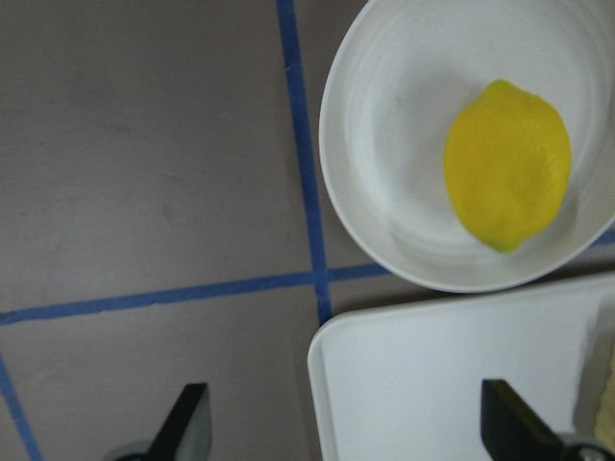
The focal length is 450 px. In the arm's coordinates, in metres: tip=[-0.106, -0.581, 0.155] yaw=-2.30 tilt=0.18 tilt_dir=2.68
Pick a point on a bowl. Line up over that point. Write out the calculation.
Bowl: pixel (413, 61)
Going straight down, the gripper lands at: (317, 258)
Gap right in the picture ≈ 0.056 m
Gap up in the picture ≈ 0.121 m
Picture right, in the arm's axes = (cos(yaw), sin(yaw)) = (cos(-2.30), sin(-2.30)) = (-0.666, -0.746)
Picture up, in the arm's axes = (-sin(yaw), cos(yaw)) = (0.746, -0.666)
Move = gap right * picture right + gap up * picture up = 0.056 * (-0.666, -0.746) + 0.121 * (0.746, -0.666) = (0.053, -0.122) m
New position = tip + move = (-0.106, -0.581) + (0.053, -0.122) = (-0.053, -0.703) m
Distance to move = sqrt(0.053^2 + (-0.122)^2) = 0.133 m
Already lined up (within 0.02 m)? 0.133 >= 0.02, so no
